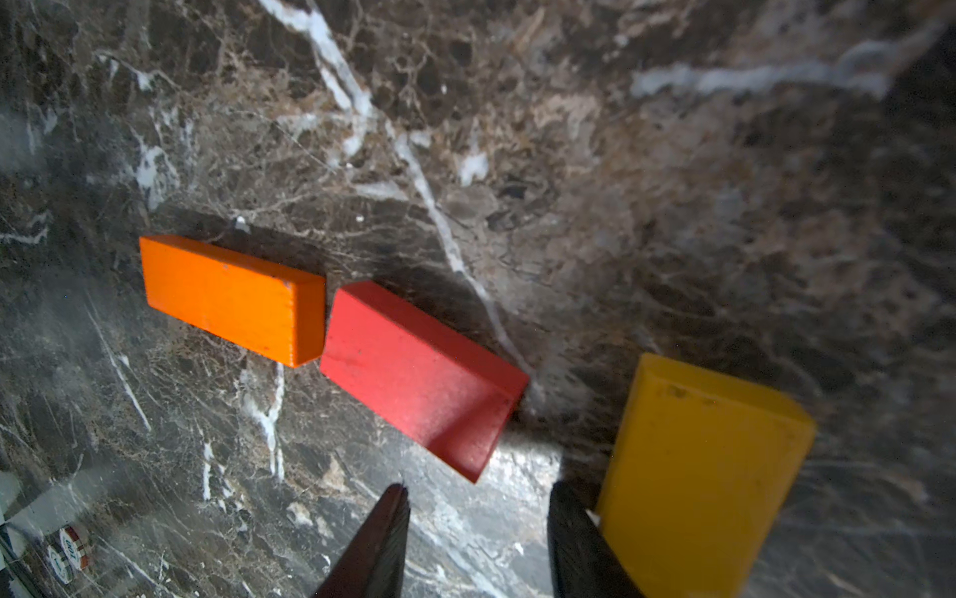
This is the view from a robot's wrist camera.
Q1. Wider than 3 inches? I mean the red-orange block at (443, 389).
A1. Nope

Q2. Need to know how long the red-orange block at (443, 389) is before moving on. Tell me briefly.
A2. 2.4 inches or so.

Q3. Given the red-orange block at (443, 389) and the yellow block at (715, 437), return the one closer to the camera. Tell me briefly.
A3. The yellow block, by the look of it.

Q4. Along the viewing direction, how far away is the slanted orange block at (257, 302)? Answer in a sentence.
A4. Its depth is about 4.6 inches.

